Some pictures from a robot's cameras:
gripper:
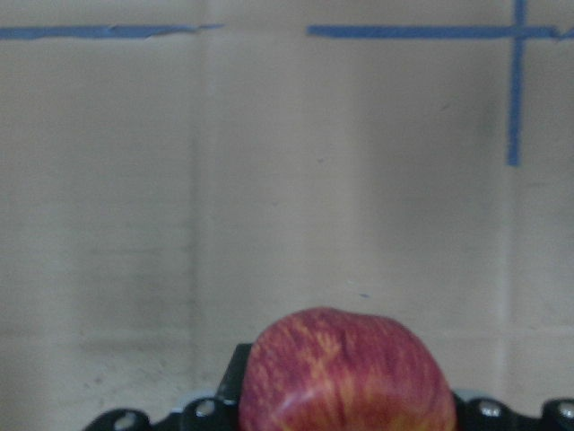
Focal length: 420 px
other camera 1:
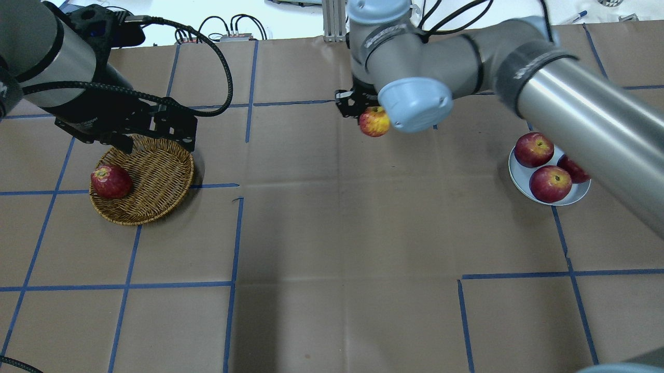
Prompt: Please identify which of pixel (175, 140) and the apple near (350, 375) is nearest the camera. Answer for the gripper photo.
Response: The apple near (350, 375)

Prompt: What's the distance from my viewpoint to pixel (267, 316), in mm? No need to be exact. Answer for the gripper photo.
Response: Approx. 327 mm

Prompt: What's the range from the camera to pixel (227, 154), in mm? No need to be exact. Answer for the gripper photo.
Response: Approx. 321 mm

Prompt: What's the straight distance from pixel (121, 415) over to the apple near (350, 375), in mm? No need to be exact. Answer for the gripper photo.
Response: Approx. 58 mm

